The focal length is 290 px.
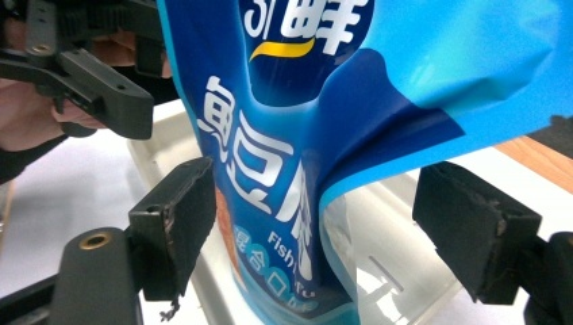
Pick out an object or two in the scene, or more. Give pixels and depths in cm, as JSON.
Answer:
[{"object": "pouch", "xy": [270, 168], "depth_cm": 10.6}]

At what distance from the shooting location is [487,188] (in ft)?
0.254

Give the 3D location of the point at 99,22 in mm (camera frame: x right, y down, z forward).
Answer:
(-111, -83, 173)

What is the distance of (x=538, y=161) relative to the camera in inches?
13.40

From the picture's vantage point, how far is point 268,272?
0.137 metres

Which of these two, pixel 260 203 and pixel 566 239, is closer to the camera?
pixel 566 239

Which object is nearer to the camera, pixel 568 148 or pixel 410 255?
pixel 410 255

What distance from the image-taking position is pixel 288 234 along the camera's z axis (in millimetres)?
119

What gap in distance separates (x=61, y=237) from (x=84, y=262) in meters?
0.288

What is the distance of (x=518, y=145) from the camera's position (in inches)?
14.27

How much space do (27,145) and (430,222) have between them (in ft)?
0.829

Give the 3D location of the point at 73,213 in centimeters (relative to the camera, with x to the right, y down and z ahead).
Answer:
(-21.7, 5.2, 29.8)

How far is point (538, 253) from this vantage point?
67 mm

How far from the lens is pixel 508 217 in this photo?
66mm

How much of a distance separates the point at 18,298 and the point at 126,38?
188 millimetres

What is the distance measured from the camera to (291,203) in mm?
115

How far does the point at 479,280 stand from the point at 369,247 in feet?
0.607

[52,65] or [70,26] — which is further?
[70,26]
